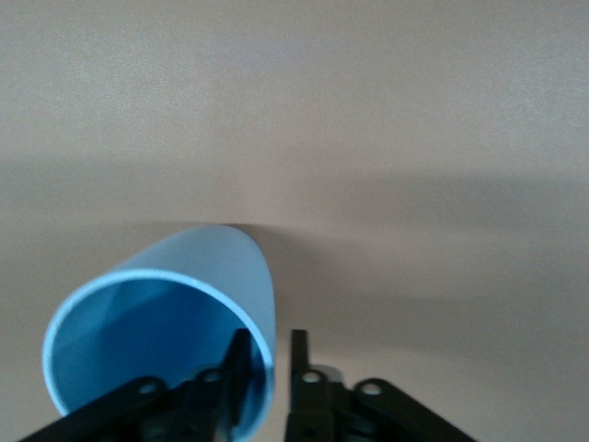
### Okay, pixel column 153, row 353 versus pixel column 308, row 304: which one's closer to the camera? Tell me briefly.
Pixel column 153, row 353, it seems.

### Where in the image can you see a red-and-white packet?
No red-and-white packet in view, so I can't say.

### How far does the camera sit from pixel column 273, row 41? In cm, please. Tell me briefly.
About 18.8cm from the camera.

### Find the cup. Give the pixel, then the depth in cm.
column 176, row 322, 19.1cm

